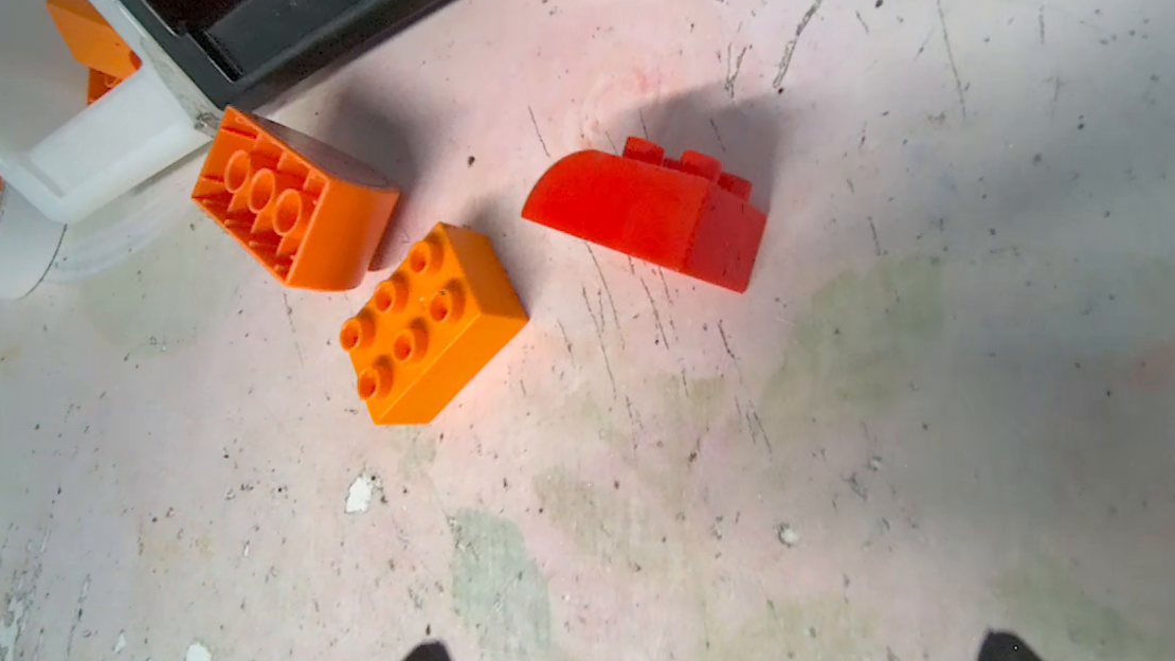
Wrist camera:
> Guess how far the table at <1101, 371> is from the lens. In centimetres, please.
Around 13.8 centimeters
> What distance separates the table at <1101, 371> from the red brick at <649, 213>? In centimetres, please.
Around 9.5 centimeters
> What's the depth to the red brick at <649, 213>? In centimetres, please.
Around 15.6 centimeters
